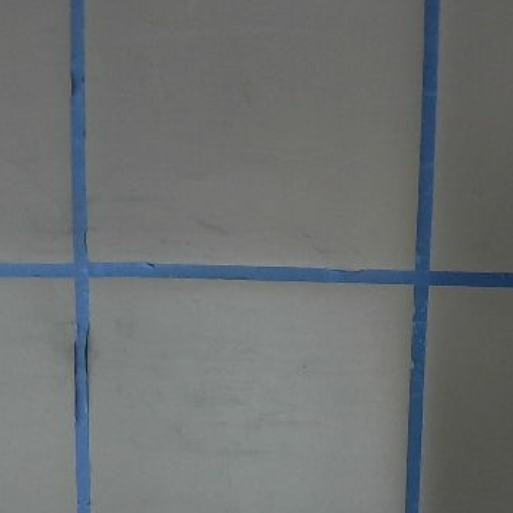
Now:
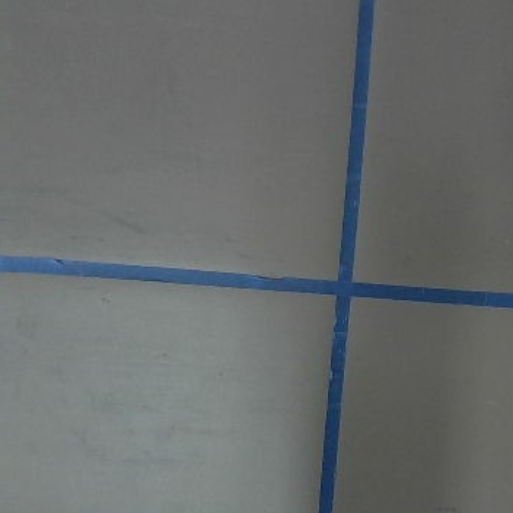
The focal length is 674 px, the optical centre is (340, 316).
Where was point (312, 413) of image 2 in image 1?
[395, 403]
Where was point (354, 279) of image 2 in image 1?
[432, 267]
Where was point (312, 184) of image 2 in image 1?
[385, 175]
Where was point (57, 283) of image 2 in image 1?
[150, 285]
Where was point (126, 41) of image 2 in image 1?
[202, 52]
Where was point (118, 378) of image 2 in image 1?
[209, 373]
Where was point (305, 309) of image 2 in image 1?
[383, 300]
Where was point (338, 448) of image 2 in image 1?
[423, 437]
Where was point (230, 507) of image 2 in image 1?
[319, 497]
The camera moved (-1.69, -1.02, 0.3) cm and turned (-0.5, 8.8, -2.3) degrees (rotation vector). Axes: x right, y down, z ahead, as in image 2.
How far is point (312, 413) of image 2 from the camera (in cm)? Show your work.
In image 1: (395, 403)
Lens distortion: small
Corrected for the turn = (395, 403) rotated by (0.5, -8.8, 2.3) degrees = (288, 397)
Parallax in x = 288 - 312 = -24 px
Pixels from centre = 288 - 340 = -52 px
Depth = (focal length × move right - pixels from centre × move ahead) / parallax = (674 × (-1.69) - (-52) × 0.3) / (-24) = (-1139.06 - (-15.6)) / (-24) = -1123.46 / (-24) = 46.8 cm
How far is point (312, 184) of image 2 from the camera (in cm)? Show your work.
In image 1: (385, 175)
Lens distortion: small
Corrected for the turn = (385, 175) rotated by (0.5, -8.8, 2.3) degrees = (287, 169)
Parallax in x = 287 - 312 = -25 px
Pixels from centre = 287 - 340 = -53 px
Depth = (focal length × move right - pixels from centre × move ahead) / parallax = (674 × (-1.69) - (-53) × 0.3) / (-25) = (-1139.06 - (-15.9)) / (-25) = -1123.16 / (-25) = 44.9 cm
